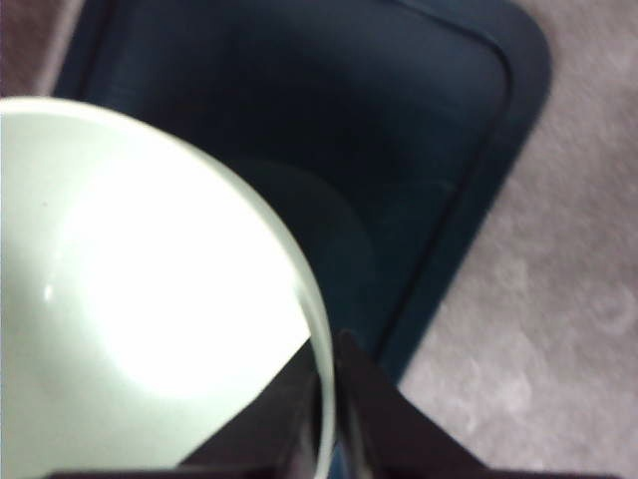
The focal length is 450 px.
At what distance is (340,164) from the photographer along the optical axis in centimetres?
15.5

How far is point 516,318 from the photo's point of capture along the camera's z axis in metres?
0.151

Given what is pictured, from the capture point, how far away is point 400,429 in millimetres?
77

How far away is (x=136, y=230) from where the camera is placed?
0.143m

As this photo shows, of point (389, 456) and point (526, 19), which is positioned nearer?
point (389, 456)

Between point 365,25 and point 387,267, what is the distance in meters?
0.081

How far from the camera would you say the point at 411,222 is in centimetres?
15.2

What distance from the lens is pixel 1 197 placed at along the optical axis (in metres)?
0.129

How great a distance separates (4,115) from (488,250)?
0.466 feet

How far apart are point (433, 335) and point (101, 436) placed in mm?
114

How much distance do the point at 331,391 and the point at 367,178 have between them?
0.250 feet

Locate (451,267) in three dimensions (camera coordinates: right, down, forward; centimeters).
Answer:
(4.1, 1.0, 15.1)

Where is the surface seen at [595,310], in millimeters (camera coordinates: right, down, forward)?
(86, 23, 146)

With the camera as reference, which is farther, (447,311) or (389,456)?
(447,311)

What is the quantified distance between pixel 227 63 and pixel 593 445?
18.0 centimetres

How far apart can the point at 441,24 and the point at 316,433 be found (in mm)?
126

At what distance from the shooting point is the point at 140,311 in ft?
0.497

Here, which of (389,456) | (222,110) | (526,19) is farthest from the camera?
(222,110)

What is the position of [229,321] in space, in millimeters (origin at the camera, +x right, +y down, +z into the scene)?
(-32, 27, 145)

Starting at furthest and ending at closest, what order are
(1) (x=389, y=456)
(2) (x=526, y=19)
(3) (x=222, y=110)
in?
(3) (x=222, y=110) → (2) (x=526, y=19) → (1) (x=389, y=456)

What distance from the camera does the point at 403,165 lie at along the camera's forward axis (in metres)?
0.151

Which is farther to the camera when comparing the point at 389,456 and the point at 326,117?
the point at 326,117

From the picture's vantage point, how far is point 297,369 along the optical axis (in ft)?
0.329
